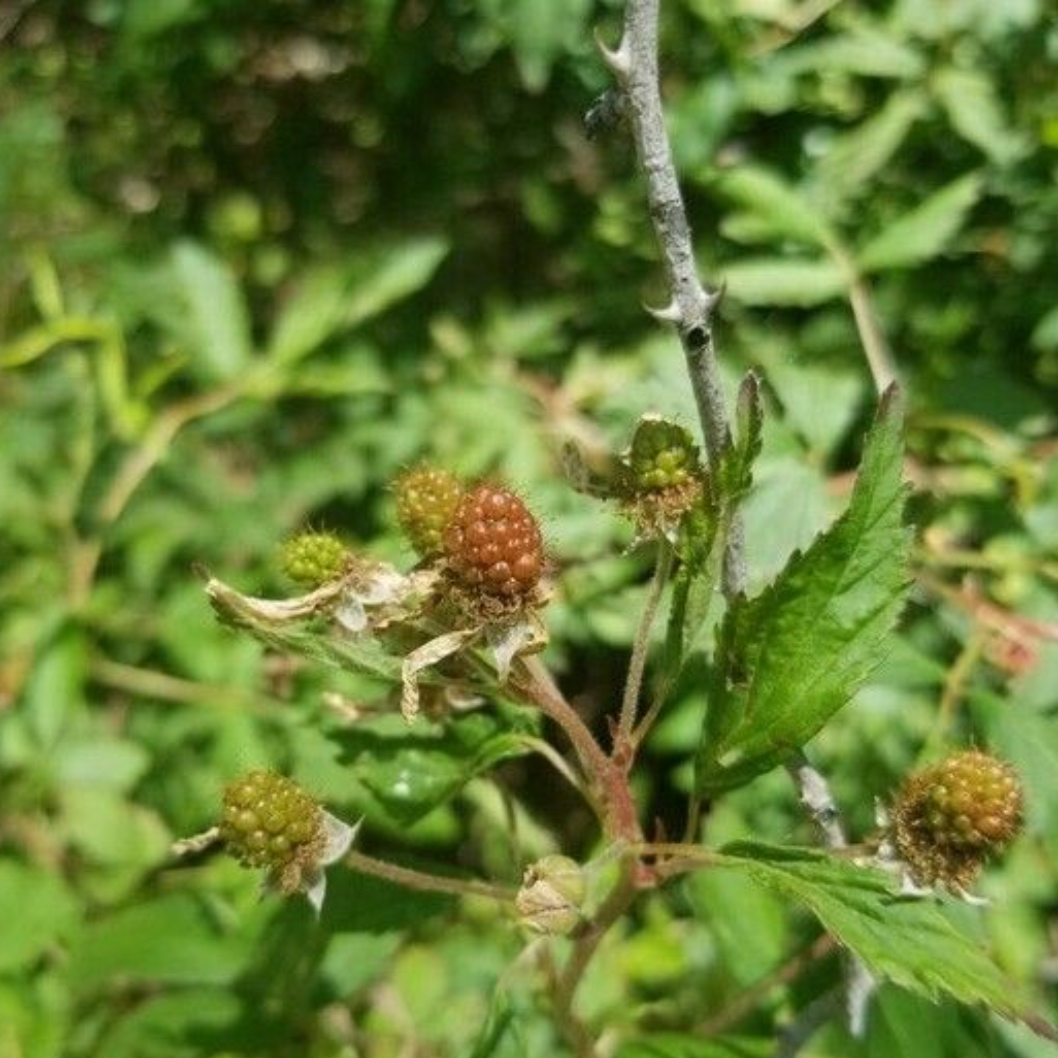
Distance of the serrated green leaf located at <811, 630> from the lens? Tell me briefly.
I'd say 0.166m.
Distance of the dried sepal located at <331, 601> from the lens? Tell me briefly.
I'd say 0.170m.
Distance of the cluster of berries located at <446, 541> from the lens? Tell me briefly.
I'd say 0.166m.
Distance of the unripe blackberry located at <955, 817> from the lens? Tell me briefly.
I'd say 0.166m.
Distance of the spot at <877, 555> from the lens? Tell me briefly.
I'd say 0.165m.
